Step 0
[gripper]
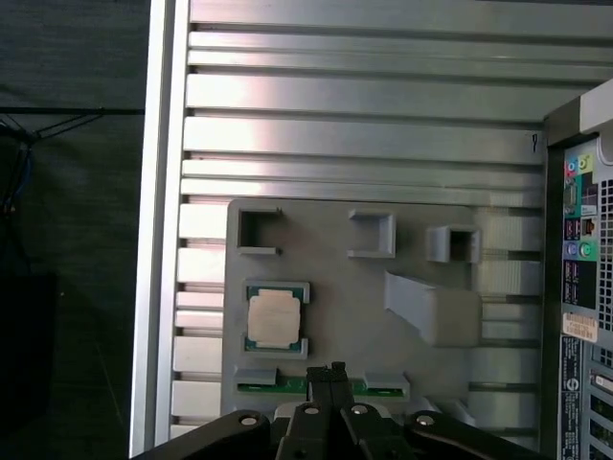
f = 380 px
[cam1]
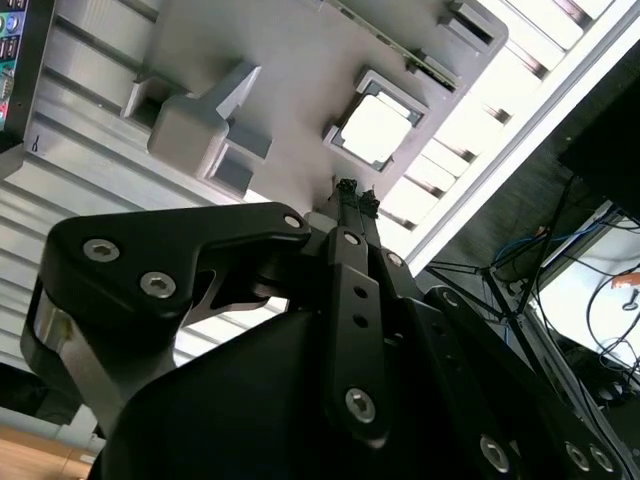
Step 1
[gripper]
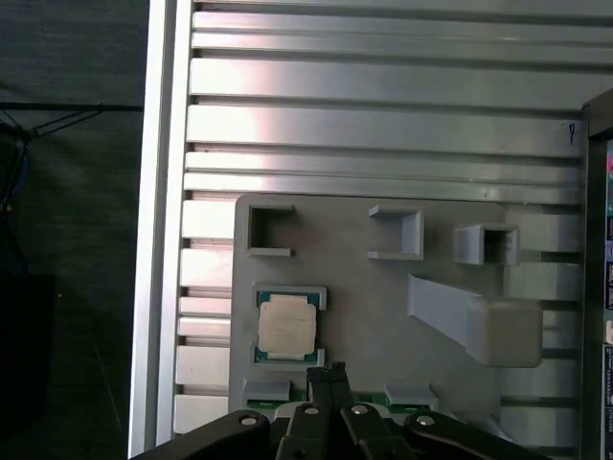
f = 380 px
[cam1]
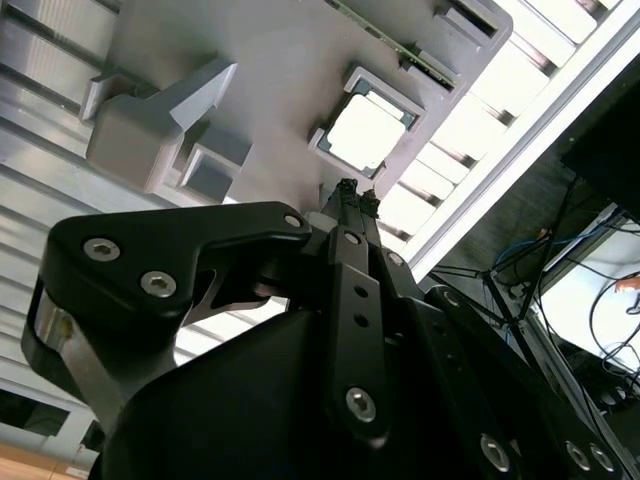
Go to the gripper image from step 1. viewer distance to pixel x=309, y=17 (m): 0.319
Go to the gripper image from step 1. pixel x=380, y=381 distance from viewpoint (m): 0.302
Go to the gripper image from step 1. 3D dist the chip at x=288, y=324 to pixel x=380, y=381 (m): 0.089
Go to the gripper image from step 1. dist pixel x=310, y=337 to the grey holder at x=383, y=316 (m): 0.062
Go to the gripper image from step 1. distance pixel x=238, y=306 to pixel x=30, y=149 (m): 1.242
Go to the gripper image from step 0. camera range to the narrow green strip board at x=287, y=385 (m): 0.317
